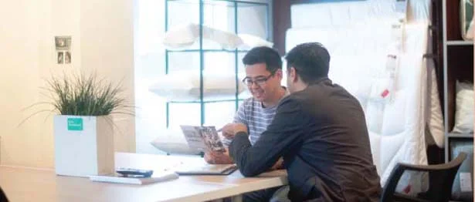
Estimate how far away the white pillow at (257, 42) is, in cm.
464.5
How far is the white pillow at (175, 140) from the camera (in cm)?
428.5
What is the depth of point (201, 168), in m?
2.896
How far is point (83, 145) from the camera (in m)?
2.742
